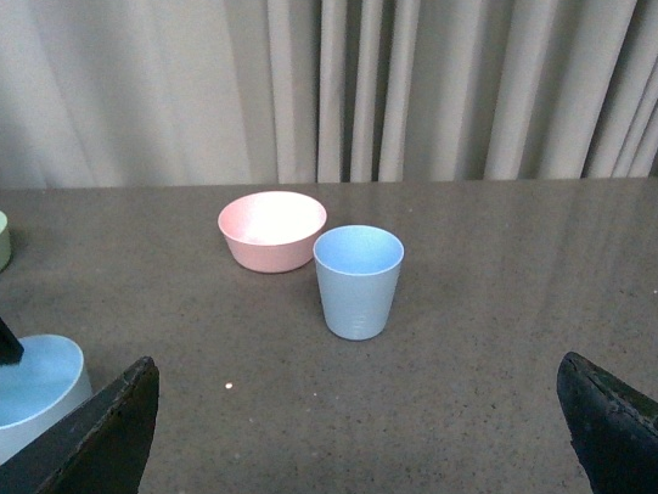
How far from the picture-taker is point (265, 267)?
0.52 meters

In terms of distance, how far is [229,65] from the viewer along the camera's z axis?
634 mm

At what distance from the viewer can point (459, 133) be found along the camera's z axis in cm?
69.4

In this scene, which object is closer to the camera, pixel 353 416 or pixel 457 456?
pixel 457 456

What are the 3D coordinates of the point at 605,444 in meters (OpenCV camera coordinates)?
(0.049, 0.035, 0.085)

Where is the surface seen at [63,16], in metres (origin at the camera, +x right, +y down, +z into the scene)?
(-0.332, -0.288, 0.599)

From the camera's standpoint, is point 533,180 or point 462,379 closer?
point 462,379

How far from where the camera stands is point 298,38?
0.60 meters

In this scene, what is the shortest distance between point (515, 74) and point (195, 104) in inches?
16.95

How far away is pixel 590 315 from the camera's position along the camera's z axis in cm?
46.6

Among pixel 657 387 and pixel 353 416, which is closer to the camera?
pixel 353 416

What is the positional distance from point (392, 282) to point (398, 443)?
12.6cm

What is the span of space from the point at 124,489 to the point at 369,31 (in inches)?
23.51

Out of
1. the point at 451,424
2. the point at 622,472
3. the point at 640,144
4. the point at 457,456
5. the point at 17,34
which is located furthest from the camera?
the point at 640,144

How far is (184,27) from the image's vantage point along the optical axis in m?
0.61

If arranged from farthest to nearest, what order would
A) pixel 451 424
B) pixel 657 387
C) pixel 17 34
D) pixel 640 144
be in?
pixel 640 144, pixel 17 34, pixel 657 387, pixel 451 424

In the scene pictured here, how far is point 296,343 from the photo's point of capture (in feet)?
1.42

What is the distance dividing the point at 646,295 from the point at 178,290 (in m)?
0.48

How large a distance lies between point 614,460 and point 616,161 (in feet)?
2.43

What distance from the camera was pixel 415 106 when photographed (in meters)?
0.67

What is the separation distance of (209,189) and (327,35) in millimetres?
274

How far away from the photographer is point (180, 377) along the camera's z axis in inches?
15.65

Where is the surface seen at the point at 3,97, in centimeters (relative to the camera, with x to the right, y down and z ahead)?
(-45.6, -20.9, 66.5)
